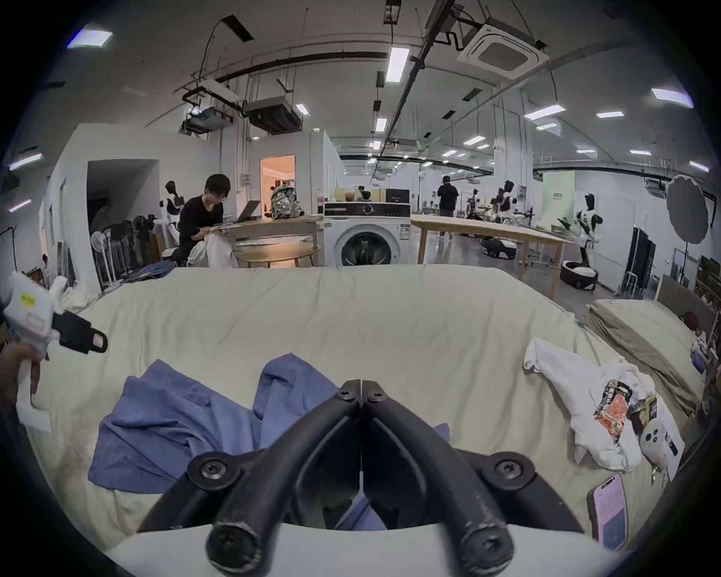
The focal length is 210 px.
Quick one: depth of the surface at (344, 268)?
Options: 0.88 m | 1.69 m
0.88 m
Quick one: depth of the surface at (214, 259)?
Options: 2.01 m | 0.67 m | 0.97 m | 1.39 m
1.39 m
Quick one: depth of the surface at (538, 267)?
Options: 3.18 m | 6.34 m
3.18 m
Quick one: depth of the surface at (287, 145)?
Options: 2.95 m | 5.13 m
5.13 m
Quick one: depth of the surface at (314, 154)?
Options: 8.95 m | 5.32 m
5.32 m
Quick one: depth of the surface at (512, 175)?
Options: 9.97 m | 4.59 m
4.59 m
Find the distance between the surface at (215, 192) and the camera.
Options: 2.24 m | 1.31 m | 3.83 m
1.31 m
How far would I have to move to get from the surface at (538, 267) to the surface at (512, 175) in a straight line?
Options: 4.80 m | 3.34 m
3.34 m
